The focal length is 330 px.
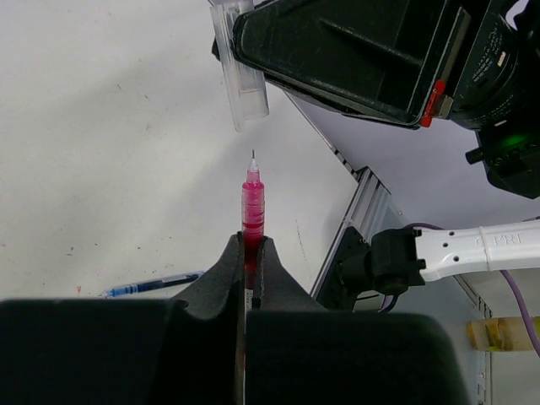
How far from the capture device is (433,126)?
642 millimetres

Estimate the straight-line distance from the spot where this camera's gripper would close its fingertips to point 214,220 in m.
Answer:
0.31

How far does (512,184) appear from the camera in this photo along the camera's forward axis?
23.4cm

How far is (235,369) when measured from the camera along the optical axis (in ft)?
0.21

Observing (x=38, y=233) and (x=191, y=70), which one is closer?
(x=38, y=233)

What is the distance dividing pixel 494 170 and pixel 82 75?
1.477 feet

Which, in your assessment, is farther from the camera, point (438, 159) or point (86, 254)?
point (438, 159)

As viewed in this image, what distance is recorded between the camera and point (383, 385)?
3.0cm

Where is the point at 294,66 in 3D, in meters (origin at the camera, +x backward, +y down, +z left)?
(-0.119, -0.050, -0.009)

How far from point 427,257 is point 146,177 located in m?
0.38

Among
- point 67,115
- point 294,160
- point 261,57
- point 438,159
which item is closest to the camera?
point 261,57

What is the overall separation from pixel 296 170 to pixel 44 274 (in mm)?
413

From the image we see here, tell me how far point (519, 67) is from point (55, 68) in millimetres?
452

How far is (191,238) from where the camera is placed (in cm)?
42.3

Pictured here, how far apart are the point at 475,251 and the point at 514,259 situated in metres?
0.04

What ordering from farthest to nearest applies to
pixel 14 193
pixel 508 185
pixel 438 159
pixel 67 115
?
pixel 438 159
pixel 67 115
pixel 14 193
pixel 508 185

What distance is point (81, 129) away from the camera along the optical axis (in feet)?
1.25

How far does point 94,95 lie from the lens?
0.41 meters

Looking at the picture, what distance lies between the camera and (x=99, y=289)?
337 millimetres

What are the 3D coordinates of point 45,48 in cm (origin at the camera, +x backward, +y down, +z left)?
(-38.8, -18.6, 26.6)

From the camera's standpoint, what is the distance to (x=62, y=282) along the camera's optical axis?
0.32 meters

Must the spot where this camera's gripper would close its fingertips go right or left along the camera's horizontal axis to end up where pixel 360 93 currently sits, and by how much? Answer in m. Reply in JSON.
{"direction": "right", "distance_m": 0.044}

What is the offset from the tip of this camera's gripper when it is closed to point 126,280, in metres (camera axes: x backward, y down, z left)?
(-0.208, 0.065, 0.148)

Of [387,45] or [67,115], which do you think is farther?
[67,115]

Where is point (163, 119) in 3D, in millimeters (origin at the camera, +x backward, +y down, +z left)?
(-458, -119, 147)

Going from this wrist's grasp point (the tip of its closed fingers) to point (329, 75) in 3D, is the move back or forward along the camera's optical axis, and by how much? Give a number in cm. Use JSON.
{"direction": "back", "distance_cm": 2.2}

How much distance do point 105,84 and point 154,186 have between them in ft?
0.48
